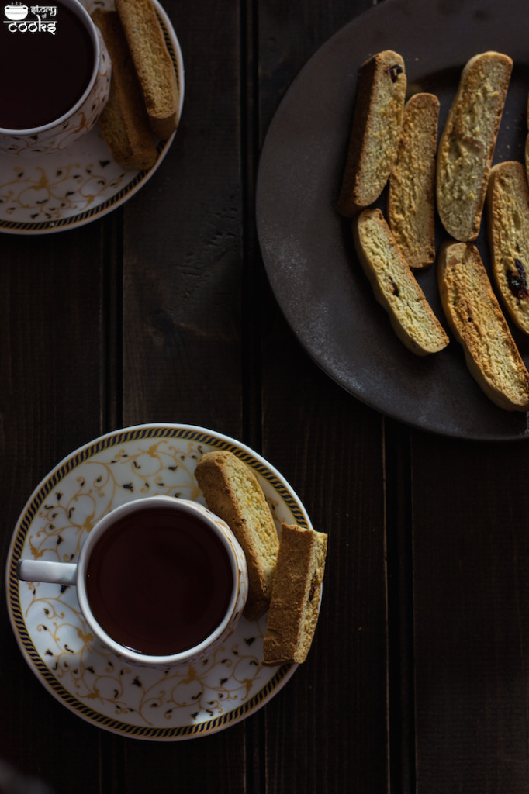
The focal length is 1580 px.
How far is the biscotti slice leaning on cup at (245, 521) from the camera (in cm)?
76.8
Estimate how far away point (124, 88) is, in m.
0.794
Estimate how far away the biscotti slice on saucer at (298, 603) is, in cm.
76.5
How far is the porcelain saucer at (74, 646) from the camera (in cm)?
77.0
